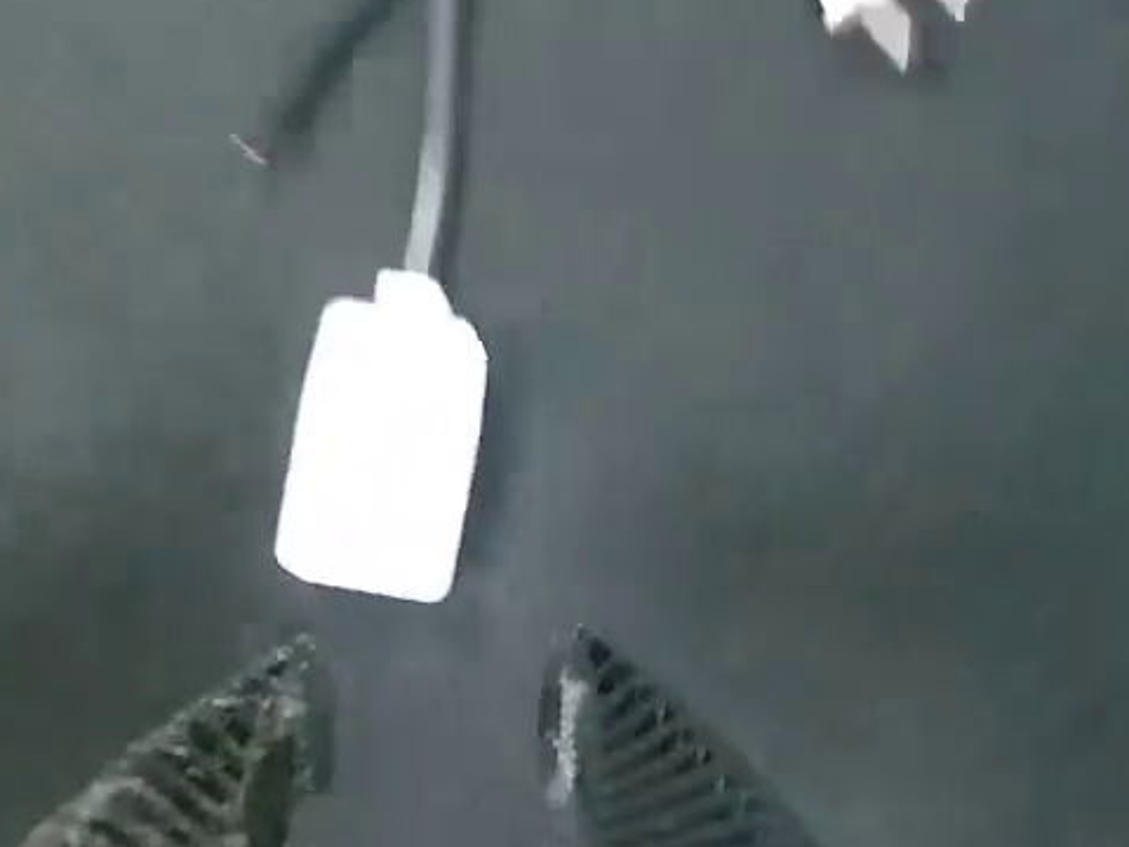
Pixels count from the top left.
Operator: Can the hand, opened 20 mm, get around the white corded block at (393, 384)?
Robot: no
Operator: How long would the white corded block at (393, 384) be if I held it up to a ruler? Give it in mm.
Robot: approximately 59 mm
Operator: Depth to the white corded block at (393, 384), please. Give it in mm.
Robot: approximately 188 mm
